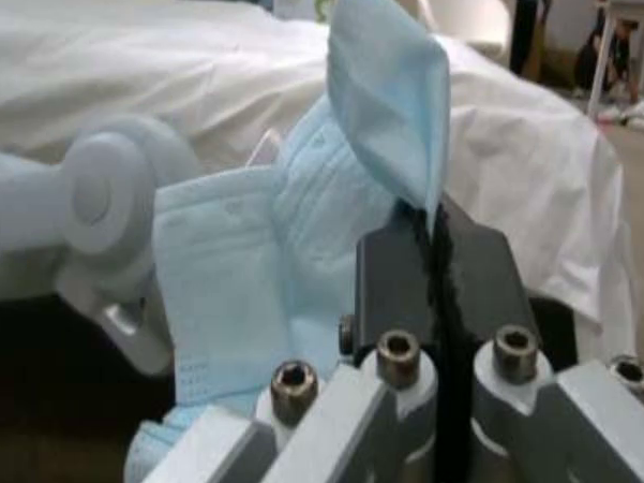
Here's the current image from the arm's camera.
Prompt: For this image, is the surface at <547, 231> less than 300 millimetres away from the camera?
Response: No.

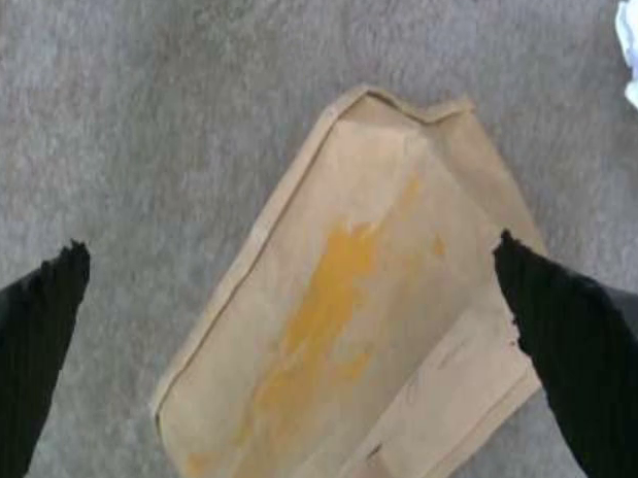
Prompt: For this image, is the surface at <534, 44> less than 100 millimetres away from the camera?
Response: No.

